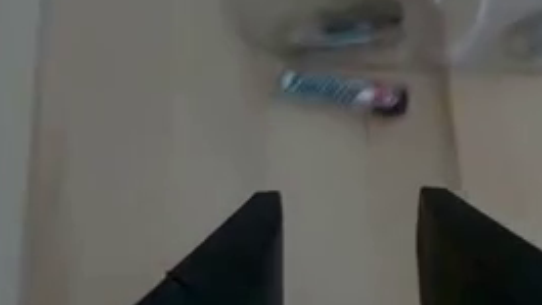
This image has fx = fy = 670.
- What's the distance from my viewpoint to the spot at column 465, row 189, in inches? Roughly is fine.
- About 9 inches.
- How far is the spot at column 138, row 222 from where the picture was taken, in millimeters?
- The spot at column 138, row 222 sits about 202 millimeters away.
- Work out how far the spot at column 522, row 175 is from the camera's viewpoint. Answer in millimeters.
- I'd say 230 millimeters.
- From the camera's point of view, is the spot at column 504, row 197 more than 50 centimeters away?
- No.
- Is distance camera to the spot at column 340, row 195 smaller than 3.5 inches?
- No.
